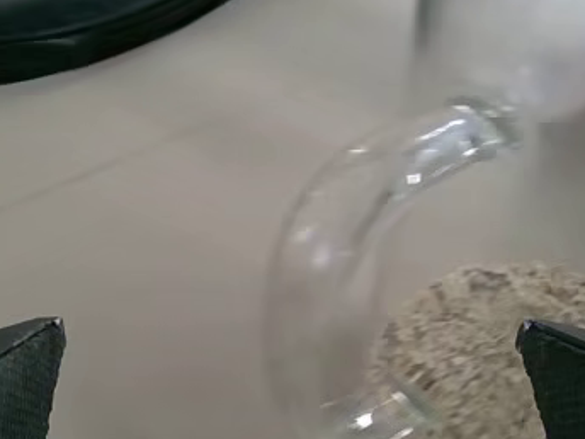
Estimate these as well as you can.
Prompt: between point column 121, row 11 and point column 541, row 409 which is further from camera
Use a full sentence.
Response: Of point column 121, row 11 and point column 541, row 409, the more distant from the viewpoint is point column 121, row 11.

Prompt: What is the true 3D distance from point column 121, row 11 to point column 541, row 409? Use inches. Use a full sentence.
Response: Between point column 121, row 11 and point column 541, row 409, the distance is 12.0 in.

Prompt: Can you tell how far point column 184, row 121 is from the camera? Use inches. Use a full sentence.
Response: The distance between the lens and point column 184, row 121 is 11.5 in.

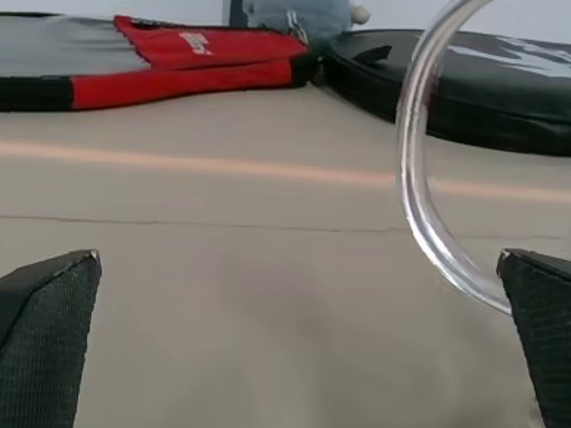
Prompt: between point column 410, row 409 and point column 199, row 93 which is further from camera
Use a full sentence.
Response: Of point column 410, row 409 and point column 199, row 93, the more distant from the viewpoint is point column 199, row 93.

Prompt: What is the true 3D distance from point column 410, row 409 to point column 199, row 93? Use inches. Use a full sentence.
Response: Between point column 410, row 409 and point column 199, row 93, the distance is 10.2 in.

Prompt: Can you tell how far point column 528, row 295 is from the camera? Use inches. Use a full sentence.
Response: The distance between the lens and point column 528, row 295 is 3.8 in.

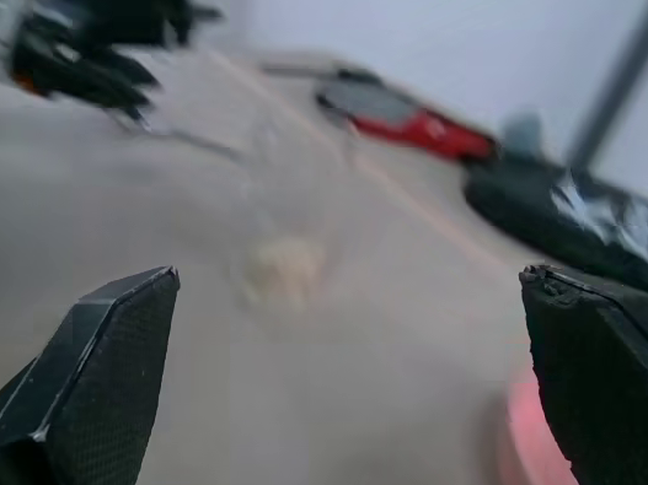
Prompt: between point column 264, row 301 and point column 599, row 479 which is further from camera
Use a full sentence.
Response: Of point column 264, row 301 and point column 599, row 479, the more distant from the viewpoint is point column 264, row 301.

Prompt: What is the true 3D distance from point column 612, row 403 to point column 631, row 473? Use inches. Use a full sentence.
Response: Between point column 612, row 403 and point column 631, row 473, the distance is 0.4 in.

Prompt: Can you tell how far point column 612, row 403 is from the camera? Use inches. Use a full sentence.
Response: The distance between the lens and point column 612, row 403 is 2.7 in.

